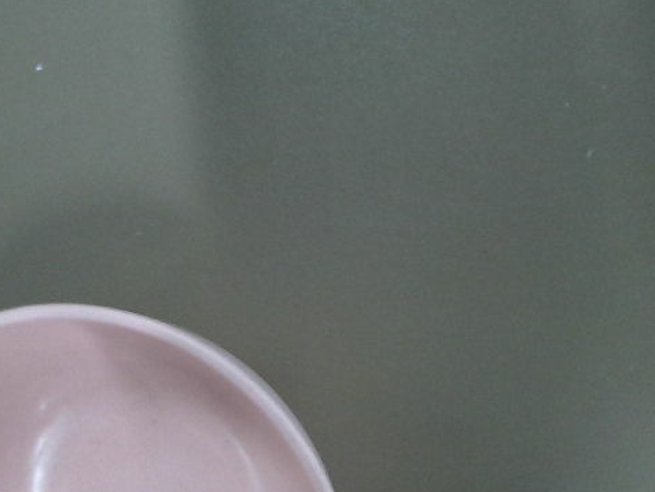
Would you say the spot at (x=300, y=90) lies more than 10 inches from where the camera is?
No

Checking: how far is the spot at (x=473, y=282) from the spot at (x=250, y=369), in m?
Around 0.072 metres

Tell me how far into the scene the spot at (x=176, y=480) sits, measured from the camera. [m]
Around 0.184 metres

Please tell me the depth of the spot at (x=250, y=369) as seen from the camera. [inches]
Around 7.7 inches

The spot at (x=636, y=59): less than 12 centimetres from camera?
No

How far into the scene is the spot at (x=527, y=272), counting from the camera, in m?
Around 0.188 metres

